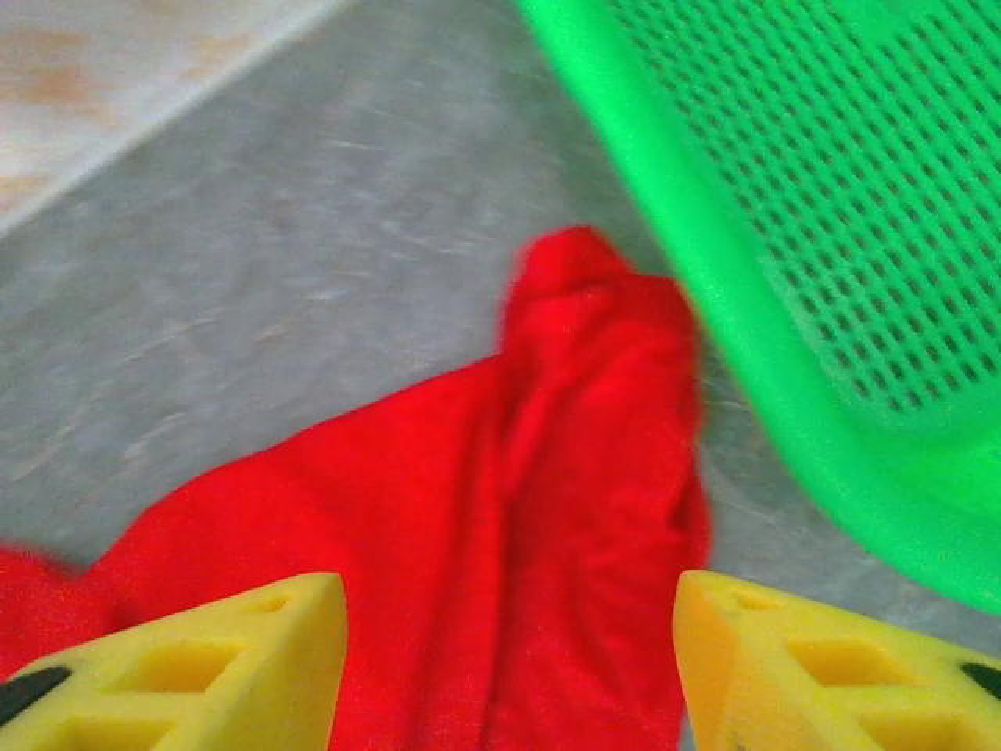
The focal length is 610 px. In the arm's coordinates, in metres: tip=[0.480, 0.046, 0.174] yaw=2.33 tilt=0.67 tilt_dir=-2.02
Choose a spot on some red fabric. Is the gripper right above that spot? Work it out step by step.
Red fabric: at (516, 471)
Going straight down, the gripper lands at: (613, 523)
Error right in the image ≈ -0.038 m
Error up in the image ≈ 0.020 m
Image right, in the arm's axes = (cos(yaw), sin(yaw)) = (cos(2.33), sin(2.33)) = (-0.688, 0.725)
Image up, in the arm's axes = (-sin(yaw), cos(yaw)) = (-0.725, -0.688)
Move = error right * image right + error up * image up = -0.038 * (-0.688, 0.725) + 0.020 * (-0.725, -0.688) = (0.012, -0.041) m
New position = tip + move = (0.480, 0.046) + (0.012, -0.041) = (0.492, 0.005) m
Length of the move = sqrt(0.012^2 + (-0.041)^2) = 0.043 m
Lined up (within 0.02 m)? 0.043 >= 0.02, so no
